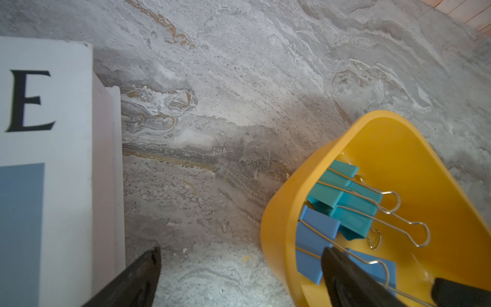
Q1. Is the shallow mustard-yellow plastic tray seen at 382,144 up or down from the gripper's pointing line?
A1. For pointing at the shallow mustard-yellow plastic tray seen at 382,144, the required vertical shift in gripper coordinates is up.

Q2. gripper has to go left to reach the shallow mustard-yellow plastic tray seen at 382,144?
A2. No

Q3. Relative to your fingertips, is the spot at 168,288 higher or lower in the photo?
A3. The spot at 168,288 is lower in the photo.

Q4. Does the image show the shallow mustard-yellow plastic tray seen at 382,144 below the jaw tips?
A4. No.

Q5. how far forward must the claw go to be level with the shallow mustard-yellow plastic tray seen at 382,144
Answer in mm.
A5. The shallow mustard-yellow plastic tray seen at 382,144: 73 millimeters.

